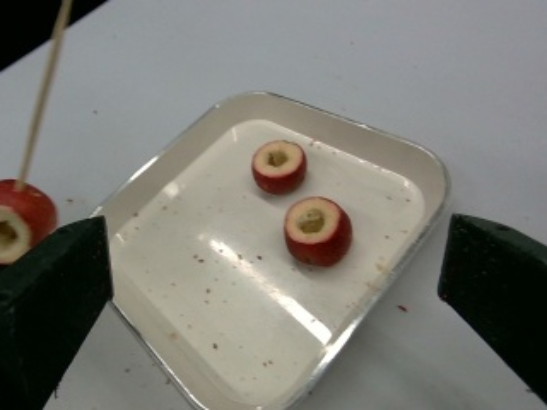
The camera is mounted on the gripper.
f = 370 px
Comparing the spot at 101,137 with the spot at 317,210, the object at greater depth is the spot at 101,137.
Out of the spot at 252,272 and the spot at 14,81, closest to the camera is the spot at 252,272.
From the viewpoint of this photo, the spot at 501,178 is 0.185 meters away.
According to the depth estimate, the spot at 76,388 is 0.164 meters from the camera.
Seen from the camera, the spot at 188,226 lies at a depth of 0.204 meters.
